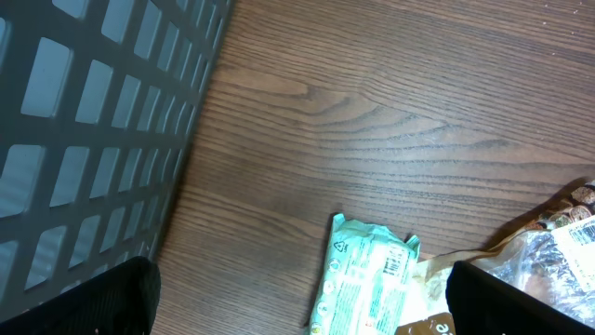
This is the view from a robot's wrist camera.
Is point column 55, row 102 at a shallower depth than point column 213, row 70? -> Yes.
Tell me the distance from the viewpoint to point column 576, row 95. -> 10.4 inches.
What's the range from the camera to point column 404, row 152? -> 10.9 inches.
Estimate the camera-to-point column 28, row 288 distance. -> 5.4 inches.
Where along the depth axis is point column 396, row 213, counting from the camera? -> 10.9 inches.
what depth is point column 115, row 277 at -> 3.1 inches.
